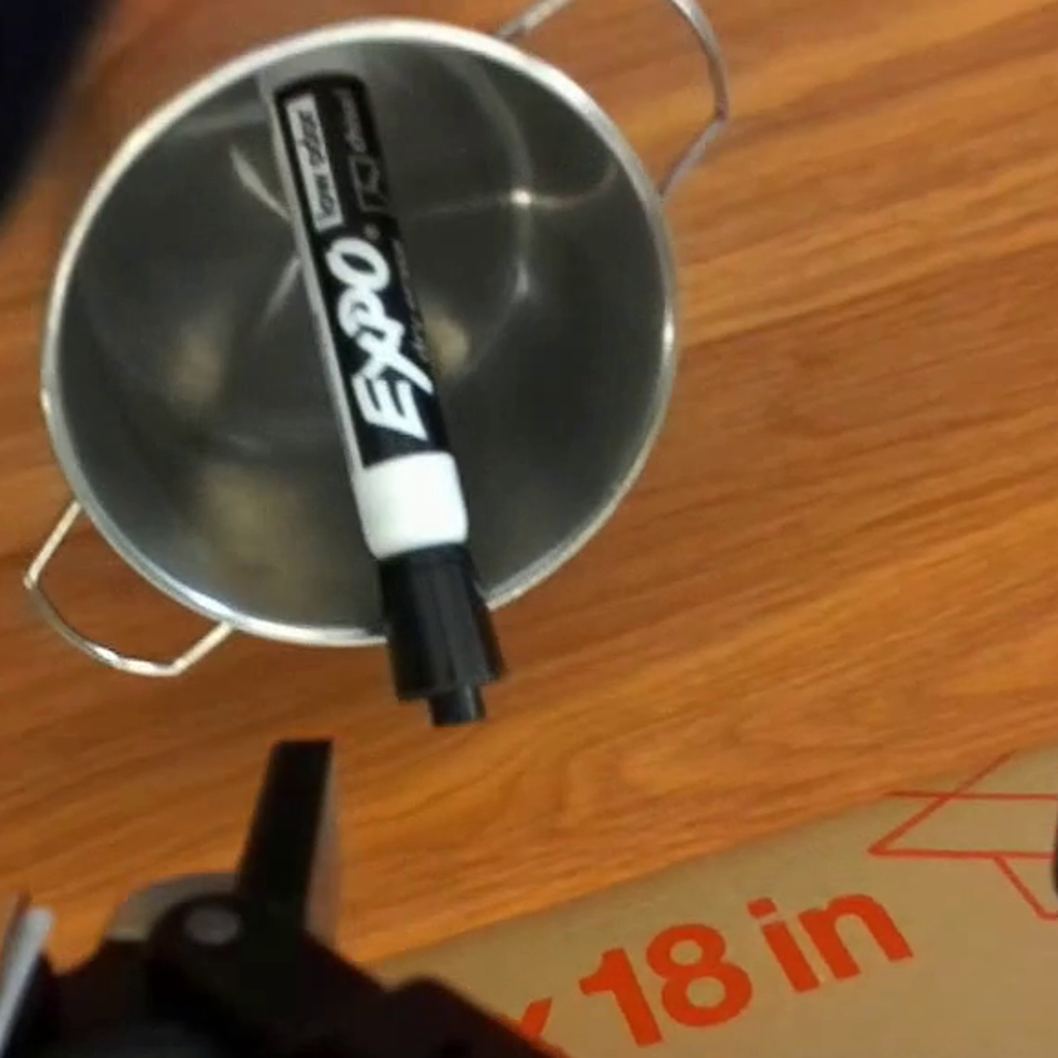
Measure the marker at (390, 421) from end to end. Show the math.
True span ≈ 10.1 cm
Edge pixels: (311, 75), (459, 722)
Span in pixels = √((459 − 311)² + (722 − 75)²) = 664 px
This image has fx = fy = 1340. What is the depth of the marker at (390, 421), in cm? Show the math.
Distance from the camera = focal length × true span / span in pixels = 1340 × 10.1 / 664 = 20.4 cm
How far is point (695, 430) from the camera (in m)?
0.303
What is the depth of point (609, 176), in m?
0.196
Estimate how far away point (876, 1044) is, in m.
0.337
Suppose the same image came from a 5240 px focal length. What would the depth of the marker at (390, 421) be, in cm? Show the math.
Distance from the camera = focal length × true span / span in pixels = 5240 × 10.1 / 664 = 79.7 cm
